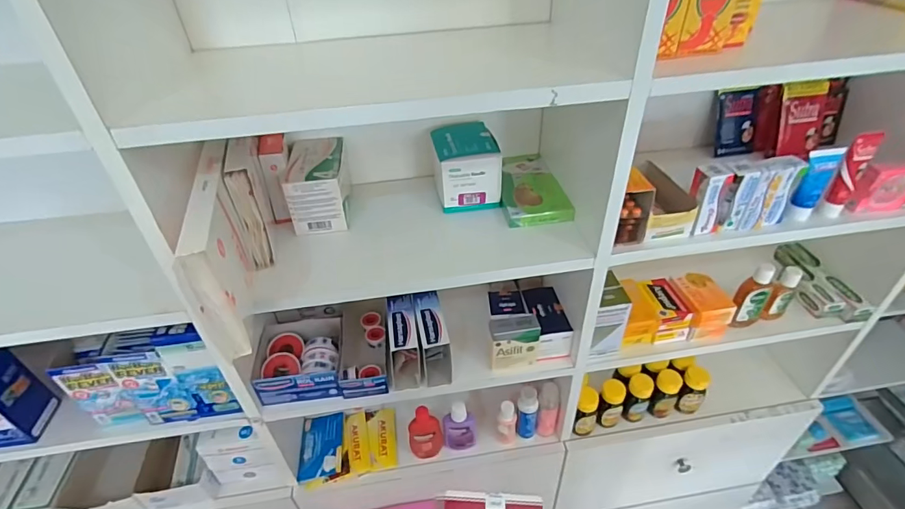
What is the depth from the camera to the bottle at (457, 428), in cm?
79.9
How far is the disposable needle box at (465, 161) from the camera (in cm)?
67.1
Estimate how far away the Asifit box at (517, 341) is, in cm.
68.7
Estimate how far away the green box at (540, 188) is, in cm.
68.7
